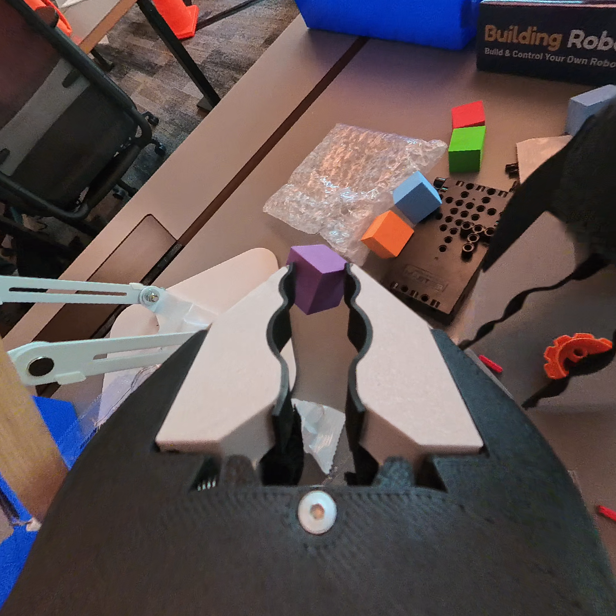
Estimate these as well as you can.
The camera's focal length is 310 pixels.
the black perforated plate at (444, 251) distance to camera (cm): 23
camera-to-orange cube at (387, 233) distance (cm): 23
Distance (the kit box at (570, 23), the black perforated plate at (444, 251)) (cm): 20
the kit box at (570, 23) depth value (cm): 22
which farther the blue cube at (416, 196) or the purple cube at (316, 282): blue cube
